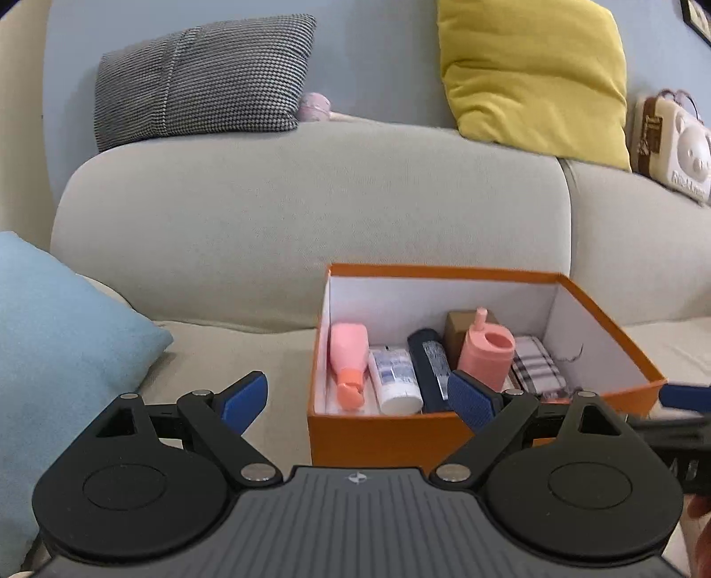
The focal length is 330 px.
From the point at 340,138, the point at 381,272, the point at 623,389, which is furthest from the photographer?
the point at 340,138

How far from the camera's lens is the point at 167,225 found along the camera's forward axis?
472 millimetres

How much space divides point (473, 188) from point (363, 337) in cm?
25.1

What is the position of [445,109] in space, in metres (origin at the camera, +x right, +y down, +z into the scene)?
(0.157, -0.317, 0.509)

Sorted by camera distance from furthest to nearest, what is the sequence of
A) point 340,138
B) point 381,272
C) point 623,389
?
1. point 340,138
2. point 381,272
3. point 623,389

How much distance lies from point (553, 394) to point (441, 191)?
0.286 metres

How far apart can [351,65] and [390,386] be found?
1.732 ft

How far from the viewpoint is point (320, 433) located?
0.596 ft

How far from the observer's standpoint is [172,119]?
1.535 ft

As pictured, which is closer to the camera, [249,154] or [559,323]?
[559,323]

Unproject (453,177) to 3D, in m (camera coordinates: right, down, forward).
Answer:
(0.131, -0.150, 0.417)

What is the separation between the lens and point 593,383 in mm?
276

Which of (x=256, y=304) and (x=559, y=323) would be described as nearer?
(x=559, y=323)

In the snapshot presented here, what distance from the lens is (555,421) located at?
3.12 inches

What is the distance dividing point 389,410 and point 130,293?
49.8 centimetres

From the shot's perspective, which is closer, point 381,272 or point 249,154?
point 381,272

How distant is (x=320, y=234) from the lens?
0.446 metres

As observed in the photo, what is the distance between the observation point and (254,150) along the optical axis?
0.445 m

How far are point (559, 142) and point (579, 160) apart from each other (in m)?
0.044

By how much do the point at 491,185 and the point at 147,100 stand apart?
0.625 m

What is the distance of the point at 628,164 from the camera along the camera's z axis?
39.7cm

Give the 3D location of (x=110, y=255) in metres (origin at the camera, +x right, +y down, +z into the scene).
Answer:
(-0.455, -0.067, 0.494)

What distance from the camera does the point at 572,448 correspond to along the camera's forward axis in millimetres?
60
